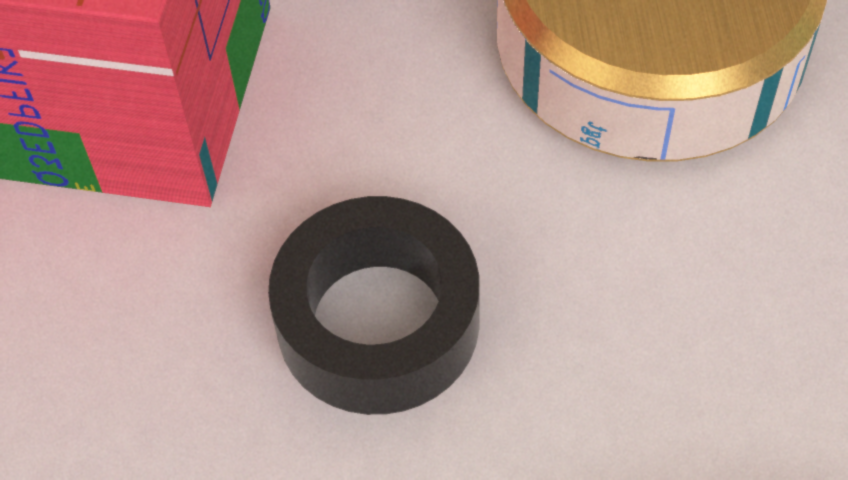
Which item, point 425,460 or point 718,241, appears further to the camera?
point 718,241

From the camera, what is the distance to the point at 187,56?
1.105ft

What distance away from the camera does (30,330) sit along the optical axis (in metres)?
0.358

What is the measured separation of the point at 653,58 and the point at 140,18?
4.90 inches

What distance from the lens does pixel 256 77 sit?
39.8 cm

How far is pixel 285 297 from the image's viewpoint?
33.9cm

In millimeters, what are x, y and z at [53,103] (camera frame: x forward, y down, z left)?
(346, -33, 89)

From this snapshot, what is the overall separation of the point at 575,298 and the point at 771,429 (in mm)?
57

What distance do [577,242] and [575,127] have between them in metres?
0.030

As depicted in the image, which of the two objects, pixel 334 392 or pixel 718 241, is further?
pixel 718 241

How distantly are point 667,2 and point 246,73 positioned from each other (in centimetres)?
11.5

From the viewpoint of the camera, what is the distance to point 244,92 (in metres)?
0.394

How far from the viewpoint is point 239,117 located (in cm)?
39.1

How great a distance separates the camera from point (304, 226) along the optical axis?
13.76 inches

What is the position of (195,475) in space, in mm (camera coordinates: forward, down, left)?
(337, 55, 53)

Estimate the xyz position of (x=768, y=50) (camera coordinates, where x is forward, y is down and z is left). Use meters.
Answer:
(0.354, -0.047, -0.085)

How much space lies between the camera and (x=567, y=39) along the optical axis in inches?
14.06

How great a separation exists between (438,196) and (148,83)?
0.275ft

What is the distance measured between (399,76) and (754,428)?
136 millimetres

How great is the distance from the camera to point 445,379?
0.342 meters
